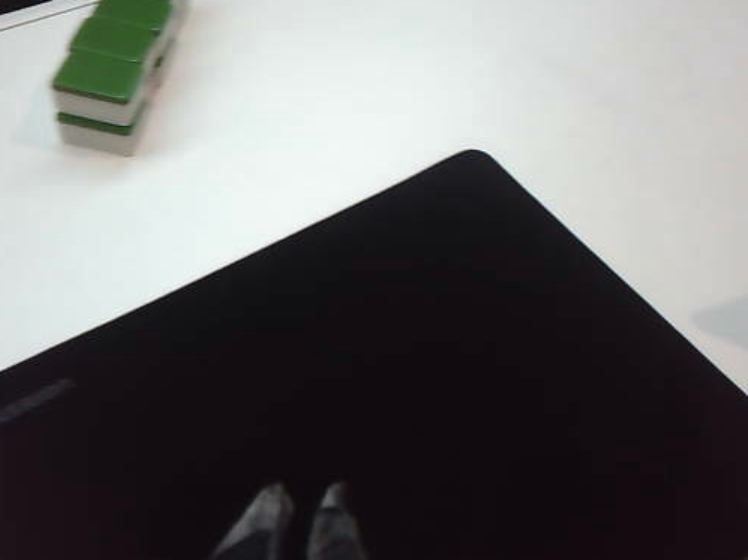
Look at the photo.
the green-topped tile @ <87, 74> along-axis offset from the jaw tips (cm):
33
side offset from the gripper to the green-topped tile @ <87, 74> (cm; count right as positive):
-15
